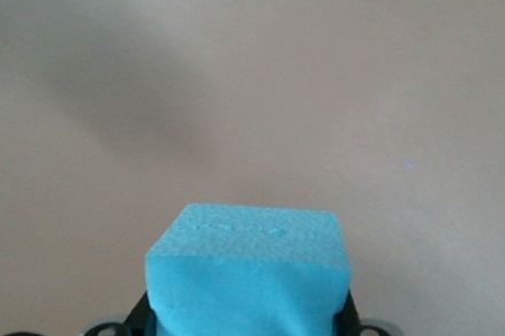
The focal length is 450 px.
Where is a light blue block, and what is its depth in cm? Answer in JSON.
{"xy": [248, 282], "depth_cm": 12.2}
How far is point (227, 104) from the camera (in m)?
0.352
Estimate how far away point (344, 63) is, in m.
0.354
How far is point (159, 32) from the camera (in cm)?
34.3
